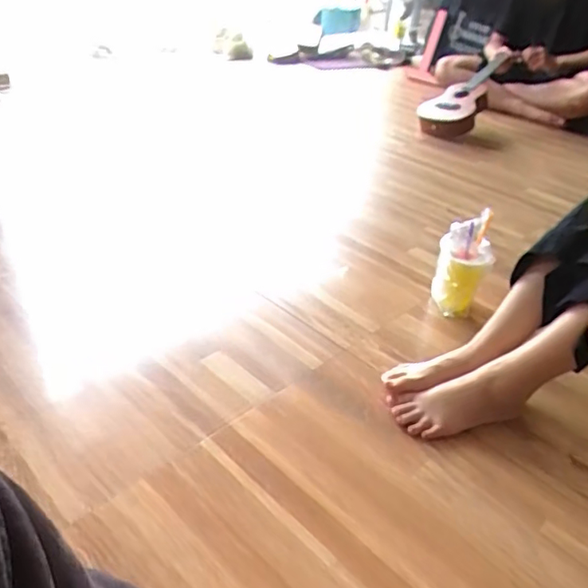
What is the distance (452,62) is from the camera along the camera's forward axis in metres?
2.137

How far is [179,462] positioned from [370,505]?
0.882 feet

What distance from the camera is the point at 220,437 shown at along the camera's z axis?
83.7cm

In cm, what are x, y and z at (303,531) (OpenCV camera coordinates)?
(1.2, 30.5, 72.2)

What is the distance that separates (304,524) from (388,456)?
0.551 ft

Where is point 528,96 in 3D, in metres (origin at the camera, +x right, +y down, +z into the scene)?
(0.790, -0.667, 1.896)

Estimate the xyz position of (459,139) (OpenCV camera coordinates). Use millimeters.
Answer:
(555, -520, 1889)

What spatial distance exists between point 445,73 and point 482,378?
1.680 meters

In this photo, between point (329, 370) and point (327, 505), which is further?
point (329, 370)

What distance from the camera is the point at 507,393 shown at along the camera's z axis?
2.798 ft

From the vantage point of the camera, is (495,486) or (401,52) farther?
(401,52)

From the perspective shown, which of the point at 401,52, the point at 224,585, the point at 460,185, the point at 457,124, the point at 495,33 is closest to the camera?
the point at 224,585

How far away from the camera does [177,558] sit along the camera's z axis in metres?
0.709

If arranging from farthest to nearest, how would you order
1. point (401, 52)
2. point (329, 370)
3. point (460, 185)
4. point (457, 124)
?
point (401, 52) → point (457, 124) → point (460, 185) → point (329, 370)

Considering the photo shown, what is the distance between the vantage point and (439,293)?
1.120m

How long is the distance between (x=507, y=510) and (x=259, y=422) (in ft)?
1.217

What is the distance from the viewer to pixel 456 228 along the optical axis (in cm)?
102.7

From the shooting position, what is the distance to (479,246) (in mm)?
1036

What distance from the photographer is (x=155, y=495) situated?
753mm

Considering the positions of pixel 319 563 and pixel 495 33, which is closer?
pixel 319 563

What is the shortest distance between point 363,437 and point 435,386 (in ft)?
0.464

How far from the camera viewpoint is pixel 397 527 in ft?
2.396

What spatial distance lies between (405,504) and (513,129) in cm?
145.4
